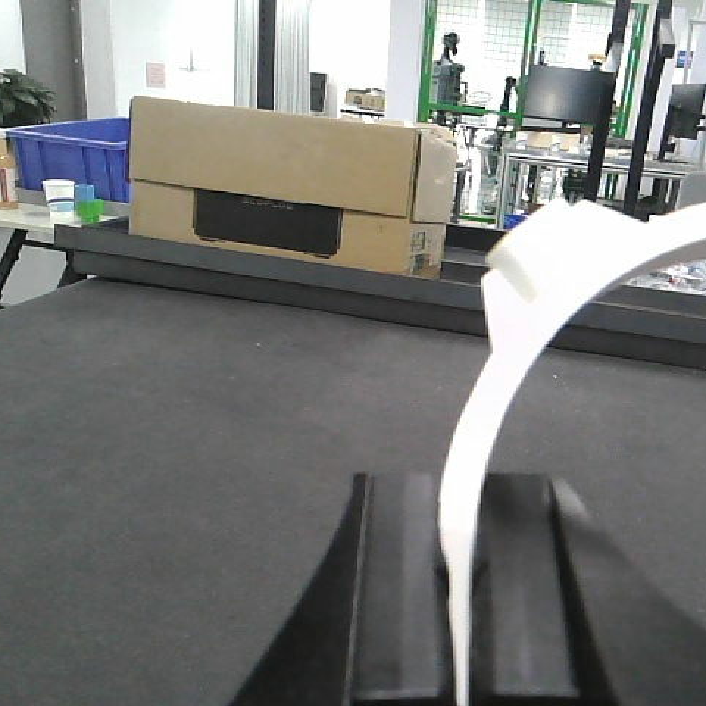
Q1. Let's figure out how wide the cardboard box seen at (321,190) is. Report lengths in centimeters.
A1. 21.7

